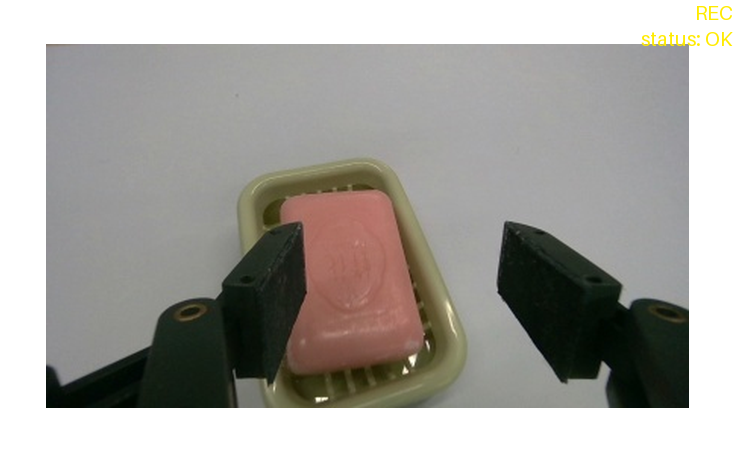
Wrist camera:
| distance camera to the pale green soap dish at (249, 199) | 163 mm |
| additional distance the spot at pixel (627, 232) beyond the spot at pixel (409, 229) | 50 mm |
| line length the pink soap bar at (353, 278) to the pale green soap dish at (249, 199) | 69 mm |
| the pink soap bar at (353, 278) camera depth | 135 mm |
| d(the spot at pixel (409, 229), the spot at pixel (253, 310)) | 104 mm |
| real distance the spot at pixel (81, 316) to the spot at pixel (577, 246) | 276 mm |
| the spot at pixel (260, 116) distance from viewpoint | 241 mm |
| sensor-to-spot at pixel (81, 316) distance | 160 mm |
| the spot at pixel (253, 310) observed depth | 69 mm |
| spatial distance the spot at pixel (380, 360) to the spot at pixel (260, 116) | 193 mm |
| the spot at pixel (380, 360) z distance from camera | 128 mm |
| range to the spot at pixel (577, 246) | 202 mm |
